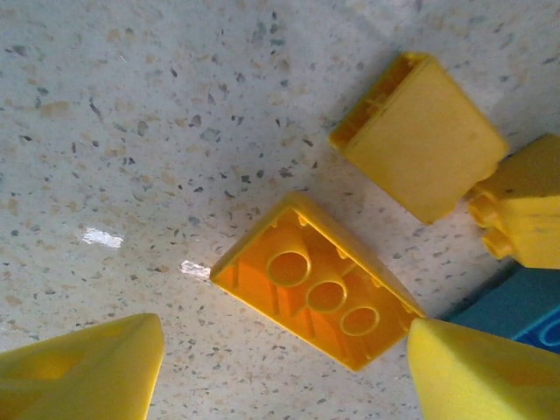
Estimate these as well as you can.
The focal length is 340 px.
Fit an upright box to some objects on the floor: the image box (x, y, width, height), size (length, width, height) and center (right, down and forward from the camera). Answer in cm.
yellow toy block: [330, 52, 178, 172], [3.9, 3.1, 1.6], [3.9, -1.9, 9.7] cm

